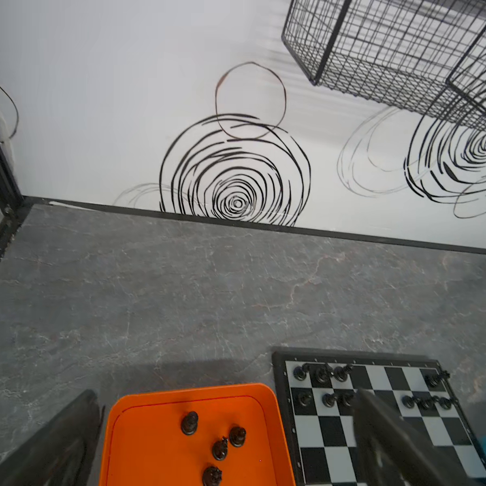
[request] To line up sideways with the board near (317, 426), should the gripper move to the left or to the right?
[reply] right
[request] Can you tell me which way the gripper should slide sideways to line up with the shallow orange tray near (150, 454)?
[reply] left
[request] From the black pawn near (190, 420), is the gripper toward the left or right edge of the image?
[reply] right
